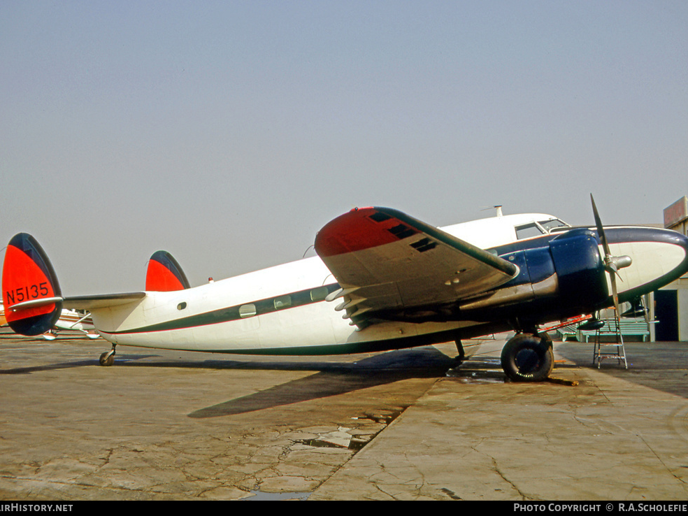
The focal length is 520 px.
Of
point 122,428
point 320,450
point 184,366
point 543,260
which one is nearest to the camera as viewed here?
point 320,450

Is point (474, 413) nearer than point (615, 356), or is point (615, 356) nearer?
point (474, 413)

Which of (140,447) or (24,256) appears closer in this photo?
(140,447)

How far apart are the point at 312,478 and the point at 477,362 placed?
1000 centimetres

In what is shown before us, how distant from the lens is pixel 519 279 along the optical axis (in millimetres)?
9377

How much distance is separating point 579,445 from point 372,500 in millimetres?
2455

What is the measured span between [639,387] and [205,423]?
6.94 metres

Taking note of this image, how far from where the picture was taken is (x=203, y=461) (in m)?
4.89

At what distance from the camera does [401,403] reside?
26.3 feet

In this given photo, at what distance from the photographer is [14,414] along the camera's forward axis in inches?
297

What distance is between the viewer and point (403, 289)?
30.2 ft

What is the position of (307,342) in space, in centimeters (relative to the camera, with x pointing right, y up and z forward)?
(-82, -191, 1179)

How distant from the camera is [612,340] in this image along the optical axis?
2185 cm

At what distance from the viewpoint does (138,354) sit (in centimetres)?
1891

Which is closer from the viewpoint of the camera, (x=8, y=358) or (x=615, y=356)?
(x=615, y=356)

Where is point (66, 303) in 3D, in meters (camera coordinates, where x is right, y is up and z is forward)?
(-7.19, -1.19, 13.61)

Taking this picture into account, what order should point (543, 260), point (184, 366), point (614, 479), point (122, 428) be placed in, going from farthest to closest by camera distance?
point (184, 366) > point (543, 260) > point (122, 428) > point (614, 479)

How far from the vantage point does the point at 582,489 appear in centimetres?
374

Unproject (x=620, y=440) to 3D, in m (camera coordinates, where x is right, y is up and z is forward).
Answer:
(2.73, -1.80, 5.15)

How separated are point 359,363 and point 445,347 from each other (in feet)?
16.7

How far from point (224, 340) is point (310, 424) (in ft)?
21.1

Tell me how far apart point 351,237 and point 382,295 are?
247cm

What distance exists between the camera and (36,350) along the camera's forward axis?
20.5 metres
